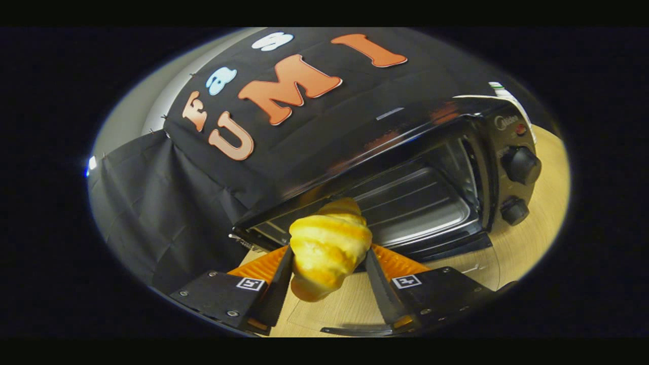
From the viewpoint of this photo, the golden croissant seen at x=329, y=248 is 11.4 cm away.
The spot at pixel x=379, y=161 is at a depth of 8.7 cm.
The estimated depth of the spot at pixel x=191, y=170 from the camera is 83.4 cm.
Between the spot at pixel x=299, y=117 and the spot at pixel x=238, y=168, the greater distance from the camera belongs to the spot at pixel x=238, y=168.
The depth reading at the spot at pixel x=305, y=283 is 10.6 cm.
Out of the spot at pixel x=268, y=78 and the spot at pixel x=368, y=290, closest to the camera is the spot at pixel x=368, y=290.
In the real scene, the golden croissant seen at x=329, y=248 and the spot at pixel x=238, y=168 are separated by 91.6 cm, point to point.
